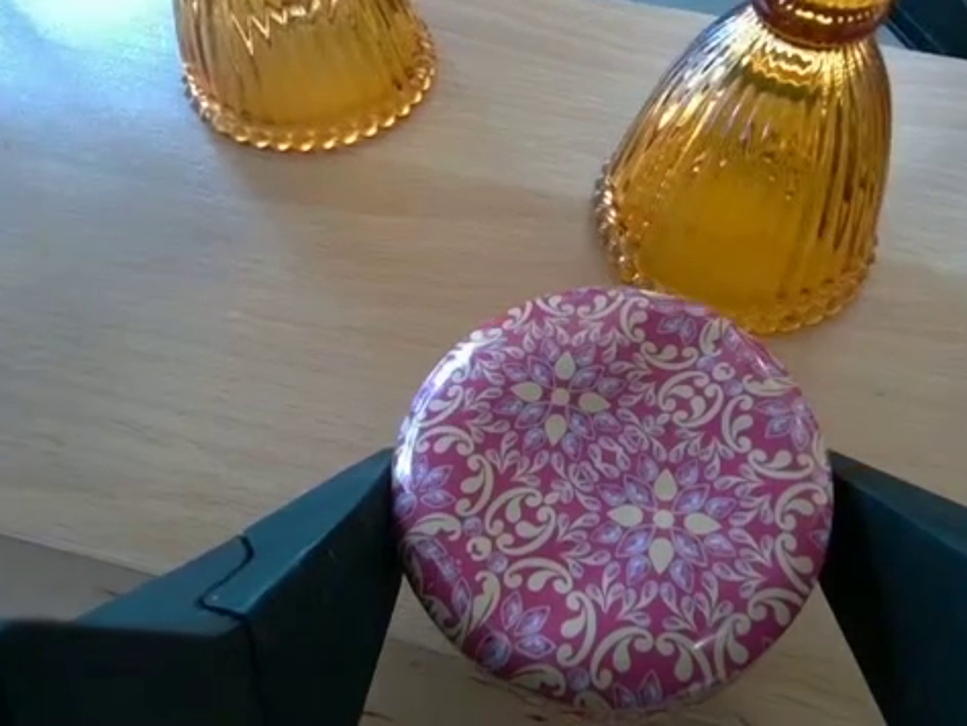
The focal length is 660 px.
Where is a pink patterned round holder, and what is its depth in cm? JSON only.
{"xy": [615, 482], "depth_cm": 8.6}
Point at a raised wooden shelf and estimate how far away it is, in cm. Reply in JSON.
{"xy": [72, 341], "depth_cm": 14.4}
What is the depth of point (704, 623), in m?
0.08
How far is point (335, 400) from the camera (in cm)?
14.1
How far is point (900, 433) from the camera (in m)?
0.14
